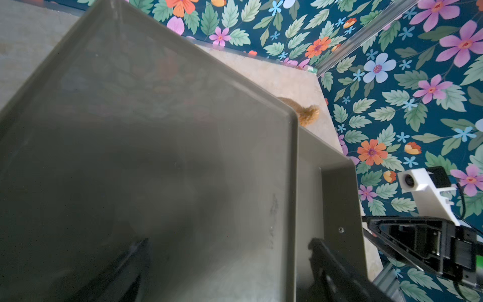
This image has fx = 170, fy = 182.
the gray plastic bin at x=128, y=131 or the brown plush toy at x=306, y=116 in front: the gray plastic bin
